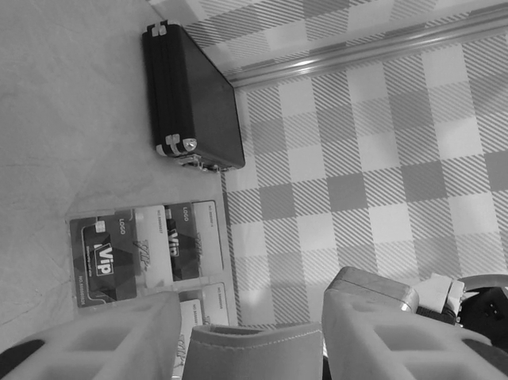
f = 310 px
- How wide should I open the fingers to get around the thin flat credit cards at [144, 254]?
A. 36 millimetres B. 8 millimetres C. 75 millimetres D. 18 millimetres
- A. 36 millimetres
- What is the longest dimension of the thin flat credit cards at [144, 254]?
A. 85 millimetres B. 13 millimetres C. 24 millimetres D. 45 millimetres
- A. 85 millimetres
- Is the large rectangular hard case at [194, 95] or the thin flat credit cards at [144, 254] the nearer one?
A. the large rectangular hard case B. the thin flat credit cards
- B. the thin flat credit cards
